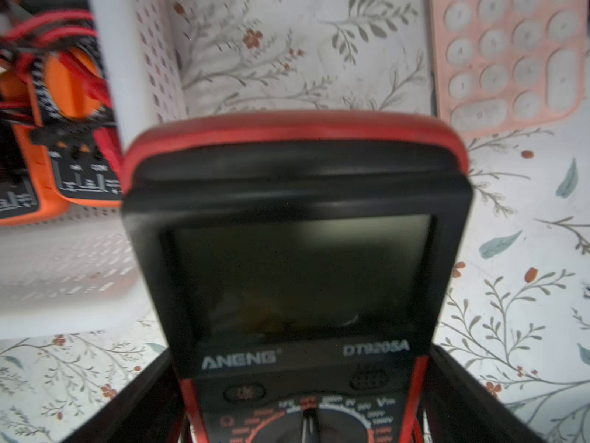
The spot at [460, 78] appears at a camera distance of 6.4 inches.
From where the picture was taken, the spot at [264, 393] is about 2.7 inches away.
The spot at [366, 74] appears at a camera distance of 7.1 inches.
Measured from the camera, the spot at [83, 149] is 7.5 inches away.
The image puts the spot at [427, 111] at a depth of 7.0 inches.
The distance from the camera to the spot at [158, 365] comes out to 2.6 inches.
Relative to the camera, the spot at [560, 409] sits at a depth of 7.7 inches.
